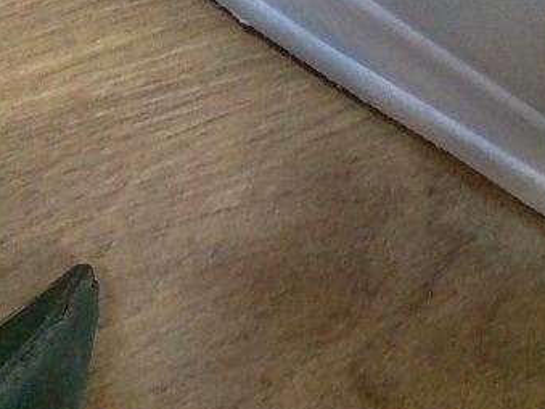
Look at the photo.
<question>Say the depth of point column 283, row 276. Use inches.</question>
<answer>Approx. 4.2 inches.</answer>
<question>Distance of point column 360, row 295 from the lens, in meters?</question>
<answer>Approx. 0.106 meters.</answer>
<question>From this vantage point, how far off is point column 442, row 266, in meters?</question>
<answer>Approx. 0.107 meters.</answer>
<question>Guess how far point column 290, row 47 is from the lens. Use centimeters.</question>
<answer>Approx. 11.0 centimeters.</answer>
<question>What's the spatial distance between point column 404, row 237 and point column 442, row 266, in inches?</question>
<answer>Approx. 0.3 inches.</answer>
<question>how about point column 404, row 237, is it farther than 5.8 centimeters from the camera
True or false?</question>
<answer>True.</answer>
